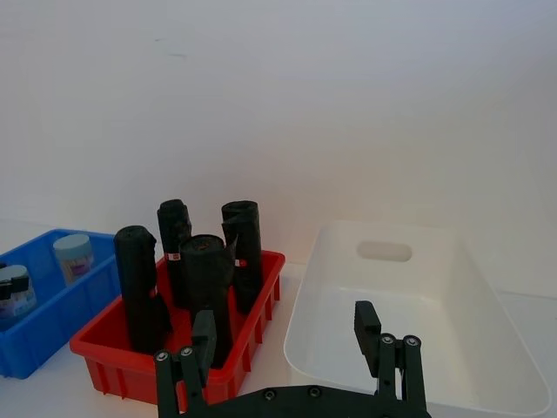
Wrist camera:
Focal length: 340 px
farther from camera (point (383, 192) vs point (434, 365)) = point (383, 192)
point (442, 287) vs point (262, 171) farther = point (262, 171)
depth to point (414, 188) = 51.5 cm
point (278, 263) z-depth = 49.1 cm
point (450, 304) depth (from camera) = 45.9 cm
